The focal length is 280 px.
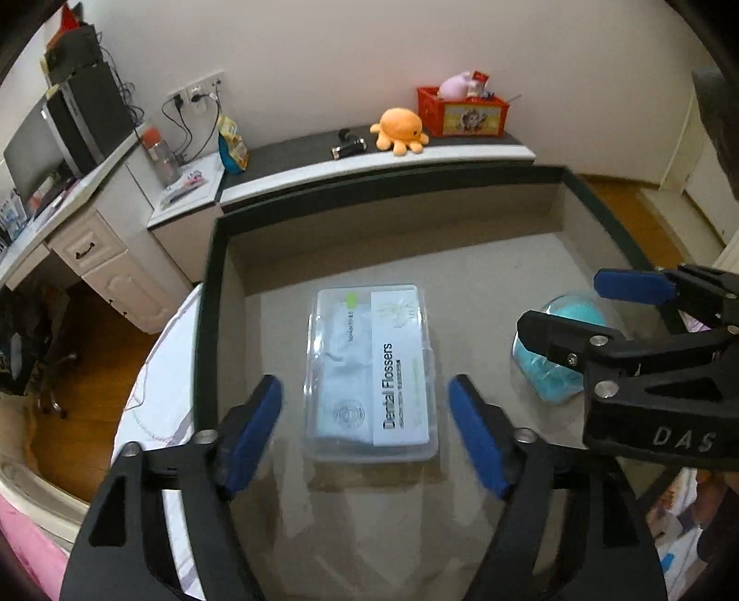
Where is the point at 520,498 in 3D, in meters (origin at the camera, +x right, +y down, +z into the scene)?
(0.037, 0.045, 0.047)

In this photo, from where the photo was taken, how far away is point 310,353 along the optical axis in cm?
13.2

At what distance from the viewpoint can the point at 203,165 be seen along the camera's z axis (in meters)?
0.890

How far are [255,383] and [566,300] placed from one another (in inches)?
7.55

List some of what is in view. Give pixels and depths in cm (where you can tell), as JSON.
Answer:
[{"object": "red crate", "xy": [462, 111], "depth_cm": 83.1}, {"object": "monitor", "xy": [33, 153]}, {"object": "dark-rimmed storage bin", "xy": [208, 301], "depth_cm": 13.3}]

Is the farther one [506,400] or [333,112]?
[333,112]

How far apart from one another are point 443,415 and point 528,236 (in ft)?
0.534

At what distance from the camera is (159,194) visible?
0.837m

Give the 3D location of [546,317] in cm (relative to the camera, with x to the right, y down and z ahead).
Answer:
(7.9, 0.6, 10.4)

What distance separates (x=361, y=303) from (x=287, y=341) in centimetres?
5.9

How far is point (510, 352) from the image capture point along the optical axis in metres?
0.153

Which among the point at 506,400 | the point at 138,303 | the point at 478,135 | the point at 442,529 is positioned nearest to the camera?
the point at 442,529

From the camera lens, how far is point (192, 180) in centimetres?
83.2

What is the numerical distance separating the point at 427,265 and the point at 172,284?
3.458 ft

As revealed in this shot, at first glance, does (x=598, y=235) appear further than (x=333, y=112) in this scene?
No

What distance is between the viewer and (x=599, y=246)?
0.532 ft

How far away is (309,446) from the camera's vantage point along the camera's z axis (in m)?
0.110

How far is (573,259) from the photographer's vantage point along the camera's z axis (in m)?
0.188
